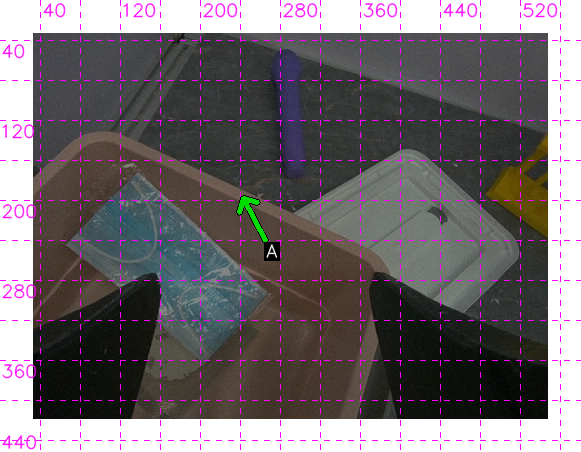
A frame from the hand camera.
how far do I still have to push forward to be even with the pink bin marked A 0.134 m
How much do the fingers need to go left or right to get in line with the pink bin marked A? 0.018 m to the left
